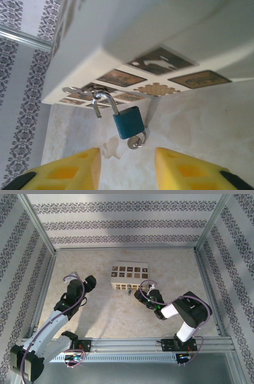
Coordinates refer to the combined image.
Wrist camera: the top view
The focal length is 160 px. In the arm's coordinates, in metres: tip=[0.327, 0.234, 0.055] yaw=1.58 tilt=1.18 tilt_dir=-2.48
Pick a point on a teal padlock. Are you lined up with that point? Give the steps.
Teal padlock: at (128, 122)
Where the gripper would land, going straight down: (178, 155)
Offset right in the picture ≈ -0.033 m
Offset up in the picture ≈ 0.029 m
Picture right, in the arm's axes = (cos(yaw), sin(yaw)) = (cos(1.58), sin(1.58)) = (-0.009, 1.000)
Picture up, in the arm's axes = (-sin(yaw), cos(yaw)) = (-1.000, -0.009)
Move = offset right × picture right + offset up × picture up = -0.033 × (-0.009, 1.000) + 0.029 × (-1.000, -0.009) = (-0.029, -0.033) m
Target = tip + move = (0.327, 0.234) + (-0.029, -0.033) = (0.298, 0.201) m
Length of the move = √((-0.029)² + (-0.033)²) = 0.044 m
Lined up (within 0.02 m)? 0.044 ≥ 0.02, so no
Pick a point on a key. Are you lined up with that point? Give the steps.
Key: at (136, 141)
Where the gripper would land, going straight down: (178, 155)
Offset right in the picture ≈ -0.049 m
Offset up in the picture ≈ 0.014 m
Picture right, in the arm's axes = (cos(yaw), sin(yaw)) = (cos(1.58), sin(1.58)) = (-0.009, 1.000)
Picture up, in the arm's axes = (-sin(yaw), cos(yaw)) = (-1.000, -0.009)
Move = offset right × picture right + offset up × picture up = -0.049 × (-0.009, 1.000) + 0.014 × (-1.000, -0.009) = (-0.014, -0.049) m
Target = tip + move = (0.327, 0.234) + (-0.014, -0.049) = (0.313, 0.185) m
Length of the move = √((-0.014)² + (-0.049)²) = 0.051 m
Lined up (within 0.02 m)? 0.051 ≥ 0.02, so no
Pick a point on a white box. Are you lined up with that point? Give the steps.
White box: at (158, 43)
Where the gripper would land, going straight down: (178, 155)
Offset right in the picture ≈ 0.048 m (as if seen from straight overhead; perspective puts the point's pixel left of the landing spot)
Offset up in the picture ≈ 0.041 m
Picture right, in the arm's axes = (cos(yaw), sin(yaw)) = (cos(1.58), sin(1.58)) = (-0.009, 1.000)
Picture up, in the arm's axes = (-sin(yaw), cos(yaw)) = (-1.000, -0.009)
Move = offset right × picture right + offset up × picture up = 0.048 × (-0.009, 1.000) + 0.041 × (-1.000, -0.009) = (-0.041, 0.048) m
Target = tip + move = (0.327, 0.234) + (-0.041, 0.048) = (0.286, 0.282) m
Length of the move = √((-0.041)² + 0.048²) = 0.063 m
Lined up (within 0.02 m)? 0.063 ≥ 0.02, so no
